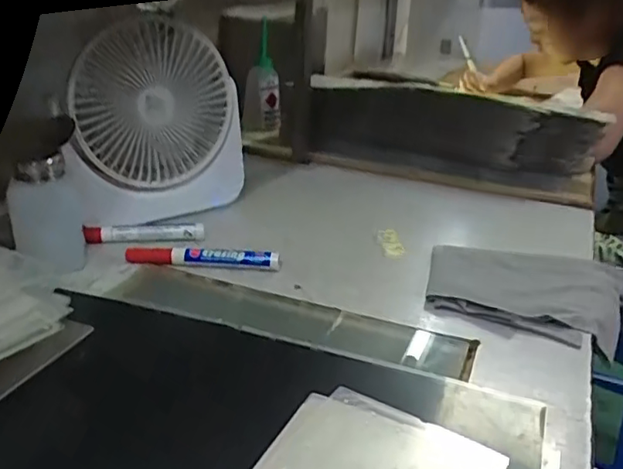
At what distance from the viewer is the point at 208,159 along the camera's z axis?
2.132 feet

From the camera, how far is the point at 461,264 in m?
0.561

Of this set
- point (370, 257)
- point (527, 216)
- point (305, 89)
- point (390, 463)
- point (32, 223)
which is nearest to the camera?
point (390, 463)

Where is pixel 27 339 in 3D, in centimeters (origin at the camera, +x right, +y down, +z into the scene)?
(-17.7, 6.5, 37.2)

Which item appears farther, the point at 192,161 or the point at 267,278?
the point at 192,161

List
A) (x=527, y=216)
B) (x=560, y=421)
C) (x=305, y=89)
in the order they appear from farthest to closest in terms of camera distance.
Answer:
(x=305, y=89) → (x=527, y=216) → (x=560, y=421)

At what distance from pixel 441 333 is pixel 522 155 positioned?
0.432 metres

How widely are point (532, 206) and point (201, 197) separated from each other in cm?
40.7

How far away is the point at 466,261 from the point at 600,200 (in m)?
0.857

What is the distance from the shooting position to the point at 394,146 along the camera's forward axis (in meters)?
0.880

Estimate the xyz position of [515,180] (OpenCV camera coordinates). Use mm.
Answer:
(284, -75, 815)

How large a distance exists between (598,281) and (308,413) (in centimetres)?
34.5

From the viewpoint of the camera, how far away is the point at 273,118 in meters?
1.030

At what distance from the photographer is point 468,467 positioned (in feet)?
1.043

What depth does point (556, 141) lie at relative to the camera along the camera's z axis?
0.765 m

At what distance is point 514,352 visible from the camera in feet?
1.463

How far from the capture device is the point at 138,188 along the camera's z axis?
62.2 cm

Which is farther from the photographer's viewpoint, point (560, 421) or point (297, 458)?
point (560, 421)

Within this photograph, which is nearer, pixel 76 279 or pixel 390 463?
pixel 390 463

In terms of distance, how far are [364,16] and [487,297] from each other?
4.043 ft

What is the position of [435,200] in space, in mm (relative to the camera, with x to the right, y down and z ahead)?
(157, -42, 743)

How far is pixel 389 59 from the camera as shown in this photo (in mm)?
1785

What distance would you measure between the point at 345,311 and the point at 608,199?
0.999m
